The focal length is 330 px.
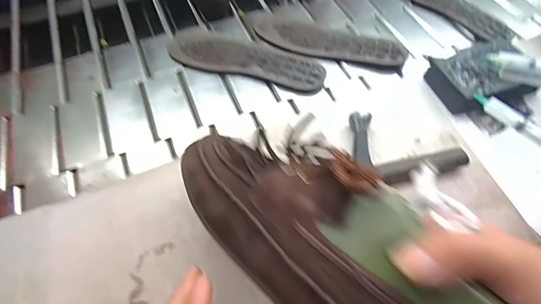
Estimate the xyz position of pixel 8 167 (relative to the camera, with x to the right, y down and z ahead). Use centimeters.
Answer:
(-35.1, 2.0, 44.4)

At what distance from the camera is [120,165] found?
449mm

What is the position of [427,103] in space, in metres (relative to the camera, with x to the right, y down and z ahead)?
(0.213, -0.066, 0.451)

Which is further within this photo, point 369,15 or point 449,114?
point 369,15

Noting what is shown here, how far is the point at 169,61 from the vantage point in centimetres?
55.6

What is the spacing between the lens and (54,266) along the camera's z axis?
318 mm

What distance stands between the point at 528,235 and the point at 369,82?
0.982 feet

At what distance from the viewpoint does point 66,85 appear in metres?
0.526

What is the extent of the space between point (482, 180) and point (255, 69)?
0.353 metres

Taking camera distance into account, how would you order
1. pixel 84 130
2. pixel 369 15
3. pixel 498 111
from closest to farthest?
1. pixel 498 111
2. pixel 84 130
3. pixel 369 15

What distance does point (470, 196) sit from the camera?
37.2cm

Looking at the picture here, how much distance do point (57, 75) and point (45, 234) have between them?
30.9 cm

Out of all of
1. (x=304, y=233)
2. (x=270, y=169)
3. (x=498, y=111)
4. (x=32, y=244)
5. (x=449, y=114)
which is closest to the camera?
(x=304, y=233)

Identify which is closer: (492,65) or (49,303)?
(49,303)

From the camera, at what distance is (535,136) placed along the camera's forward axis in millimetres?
362

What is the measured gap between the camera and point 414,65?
0.564 meters

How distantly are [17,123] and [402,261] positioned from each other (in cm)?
54.6

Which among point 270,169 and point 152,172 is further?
point 152,172

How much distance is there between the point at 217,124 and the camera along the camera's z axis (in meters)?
0.488

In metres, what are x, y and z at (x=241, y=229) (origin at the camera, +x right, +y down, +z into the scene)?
(-0.019, 0.052, 0.220)

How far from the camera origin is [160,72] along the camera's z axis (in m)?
0.543

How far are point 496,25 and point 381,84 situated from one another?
0.901ft

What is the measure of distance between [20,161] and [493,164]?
0.611 metres
